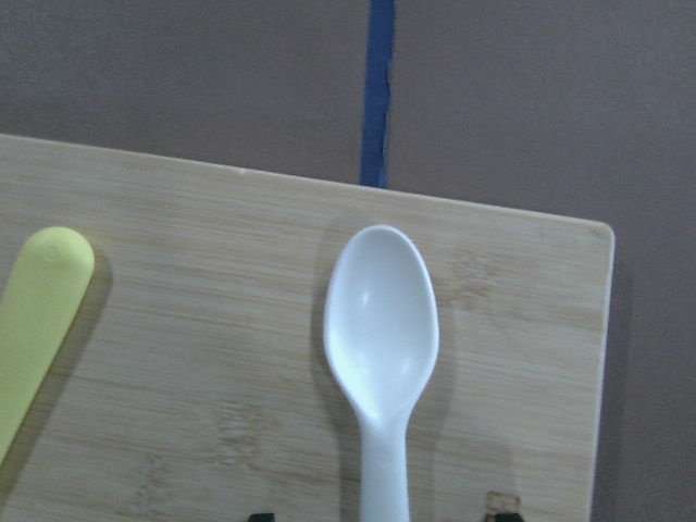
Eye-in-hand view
1. What's the z-distance of point (50, 413) from the camera?
0.171 m
2. depth from camera for point (361, 120)
0.187 m
3. Estimate the real-world distance between point (211, 484) and point (36, 423).
0.064 m
4. Point (361, 120) and point (7, 499): distance?
0.180 m
5. What distance is point (36, 423) from the camera at?
0.171 m
